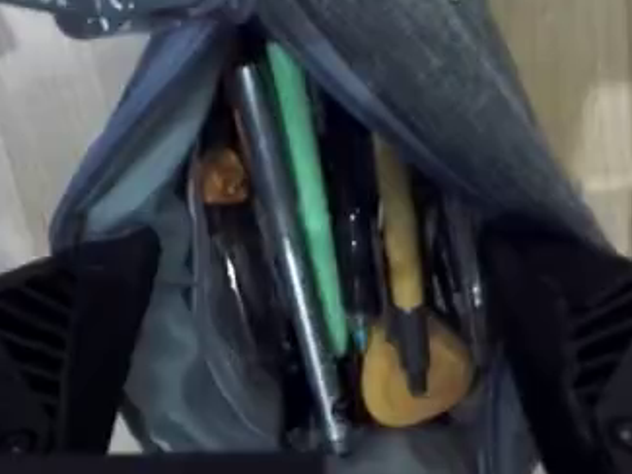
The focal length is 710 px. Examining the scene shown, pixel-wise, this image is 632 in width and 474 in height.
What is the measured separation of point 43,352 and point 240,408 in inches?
2.81

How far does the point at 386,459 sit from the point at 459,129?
0.420ft

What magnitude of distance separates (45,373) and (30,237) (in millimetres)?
145

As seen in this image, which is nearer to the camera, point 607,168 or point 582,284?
point 582,284

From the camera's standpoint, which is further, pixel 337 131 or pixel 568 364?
pixel 337 131

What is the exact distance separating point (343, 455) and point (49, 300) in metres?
0.124

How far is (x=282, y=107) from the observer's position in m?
0.213

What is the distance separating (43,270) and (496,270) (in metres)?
0.113

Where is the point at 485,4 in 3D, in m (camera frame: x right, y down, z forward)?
(0.046, -0.063, 0.190)

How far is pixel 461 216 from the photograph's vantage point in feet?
0.701

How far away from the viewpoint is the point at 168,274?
0.203 m

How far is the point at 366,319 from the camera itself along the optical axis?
23.9 cm

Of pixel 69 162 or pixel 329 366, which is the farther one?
pixel 69 162

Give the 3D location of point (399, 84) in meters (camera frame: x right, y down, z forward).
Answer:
(0.021, -0.038, 0.174)

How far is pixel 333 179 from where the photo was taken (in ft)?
0.731

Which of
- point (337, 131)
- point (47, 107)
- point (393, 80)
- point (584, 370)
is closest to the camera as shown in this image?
point (584, 370)

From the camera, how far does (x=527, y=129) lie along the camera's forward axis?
18.1 cm

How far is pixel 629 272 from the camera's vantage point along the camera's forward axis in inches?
6.69

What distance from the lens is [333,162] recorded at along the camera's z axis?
8.75 inches

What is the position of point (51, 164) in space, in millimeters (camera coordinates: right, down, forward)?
(-102, -28, 272)

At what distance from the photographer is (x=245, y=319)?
23.3 cm

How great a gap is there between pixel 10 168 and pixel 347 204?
13.9 centimetres

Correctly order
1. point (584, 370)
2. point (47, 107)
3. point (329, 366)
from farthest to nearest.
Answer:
point (47, 107)
point (329, 366)
point (584, 370)
